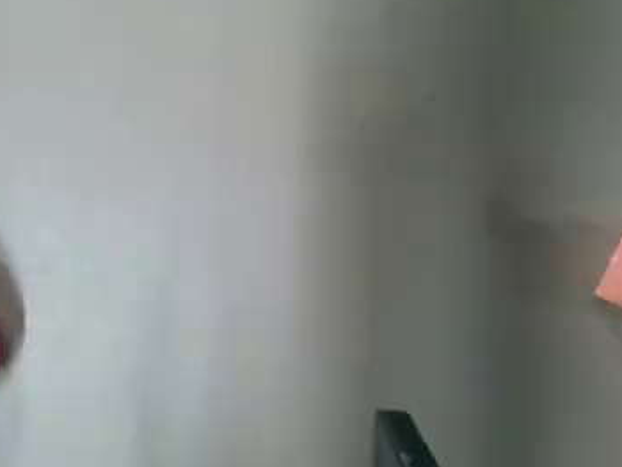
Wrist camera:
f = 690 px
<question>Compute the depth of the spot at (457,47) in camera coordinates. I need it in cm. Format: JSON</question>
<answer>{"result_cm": 59.5}</answer>
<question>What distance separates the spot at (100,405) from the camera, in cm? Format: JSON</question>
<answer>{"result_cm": 59.5}</answer>
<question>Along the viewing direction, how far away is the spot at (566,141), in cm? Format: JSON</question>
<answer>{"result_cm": 61.8}</answer>
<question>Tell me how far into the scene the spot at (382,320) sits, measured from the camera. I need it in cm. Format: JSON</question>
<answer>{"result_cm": 61.8}</answer>
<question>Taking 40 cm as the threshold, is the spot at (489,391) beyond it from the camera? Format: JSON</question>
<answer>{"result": true}</answer>
